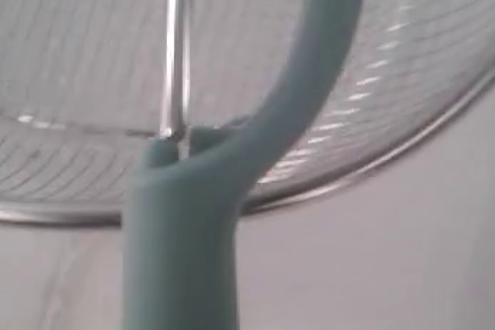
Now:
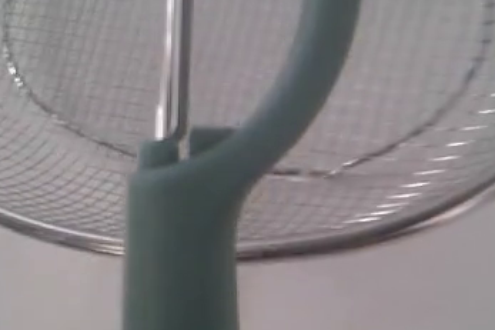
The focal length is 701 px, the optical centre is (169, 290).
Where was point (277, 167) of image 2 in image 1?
[133, 129]
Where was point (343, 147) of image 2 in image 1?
[205, 111]
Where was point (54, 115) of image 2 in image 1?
out of view
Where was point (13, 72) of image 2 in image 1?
out of view
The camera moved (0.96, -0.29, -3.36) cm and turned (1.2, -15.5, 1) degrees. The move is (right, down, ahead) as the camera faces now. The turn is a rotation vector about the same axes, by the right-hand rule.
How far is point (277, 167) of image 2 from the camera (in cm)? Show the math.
Same point in image 1: (133, 129)
Lens distortion: small
Without the rotation = (133, 129) rotated by (-1.2, 15.5, -1) degrees = (322, 140)
Disparity in x = 322 - 277 = 45 px
Pixels from centre = 322 - 169 = 153 px
Depth = (focal length × move right - pixels from centre × move ahead) / disparity = (701 × 0.96 - 153 × (-3.36)) / 45 = (672.96 - (-514.08)) / 45 = 1187.04 / 45 = 26.4 cm
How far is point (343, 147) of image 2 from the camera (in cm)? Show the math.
Same point in image 1: (205, 111)
Lens distortion: small
Without the rotation = (205, 111) rotated by (-1.2, 15.5, -1) degrees = (399, 115)
Disparity in x = 399 - 343 = 56 px
Pixels from centre = 399 - 169 = 230 px
Depth = (focal length × move right - pixels from centre × move ahead) / disparity = (701 × 0.96 - 230 × (-3.36)) / 56 = (672.96 - (-772.8)) / 56 = 1445.76 / 56 = 25.8 cm
